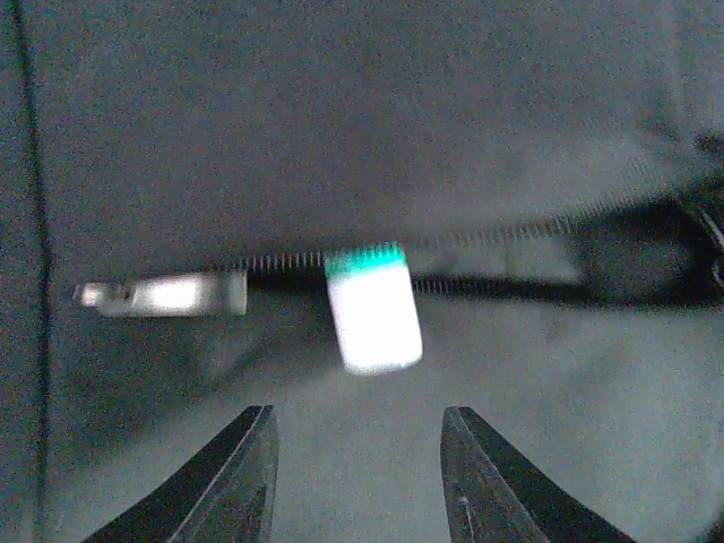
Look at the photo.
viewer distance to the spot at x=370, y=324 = 110 millimeters
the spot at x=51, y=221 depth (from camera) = 111 millimeters
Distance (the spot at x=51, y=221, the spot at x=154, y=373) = 47 millimeters
